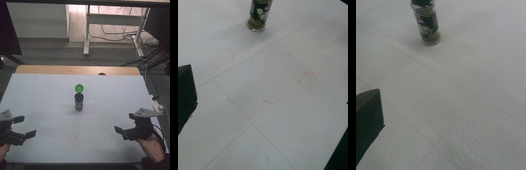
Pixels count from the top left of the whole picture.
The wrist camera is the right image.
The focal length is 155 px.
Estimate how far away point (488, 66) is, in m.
0.258
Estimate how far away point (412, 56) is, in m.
0.296
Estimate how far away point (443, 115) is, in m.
0.216
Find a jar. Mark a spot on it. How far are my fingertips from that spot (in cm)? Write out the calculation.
Where the fingertips would meet: pixel (456, 93), depth ≈ 11.2 cm
Jar: pixel (425, 22), depth ≈ 26.6 cm
Ahead = object depth - fingertip depth = 26.6 - 11.2 = 15.4 cm
Right of the fingertips ≈ -4.1 cm
Down from the fingertips ≈ -11.5 cm
Total distance = sqrt(ahead^2 + right^2 + down^2) = sqrt(15.4^2 + (-4.1)^2 + (-11.5)^2) = 19.7 cm
